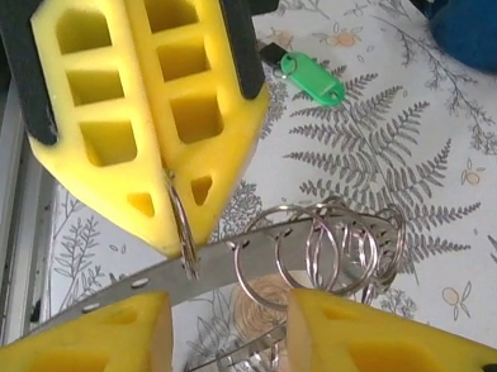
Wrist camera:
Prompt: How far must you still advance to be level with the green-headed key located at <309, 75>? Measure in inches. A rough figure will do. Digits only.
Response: 9

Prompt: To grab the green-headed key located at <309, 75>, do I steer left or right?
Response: right

